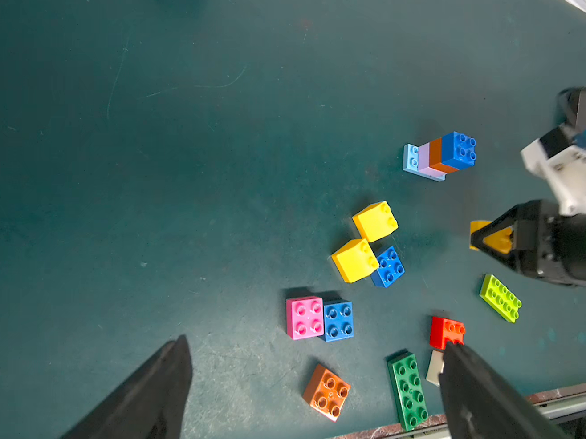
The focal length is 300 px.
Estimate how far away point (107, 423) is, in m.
0.06
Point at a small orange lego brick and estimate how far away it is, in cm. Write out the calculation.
Pixel: (326, 393)
Opposite edges: (309, 381), (343, 403)
Size in the image = sqrt((343 - 309)^2 + (403 - 381)^2) = 40 px
Real size ≈ 3.9 cm
Depth = focal length * real size / size in the image = 300 * 3.9 / 40 = 29.2 cm
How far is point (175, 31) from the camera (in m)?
0.29
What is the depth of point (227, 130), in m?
0.29
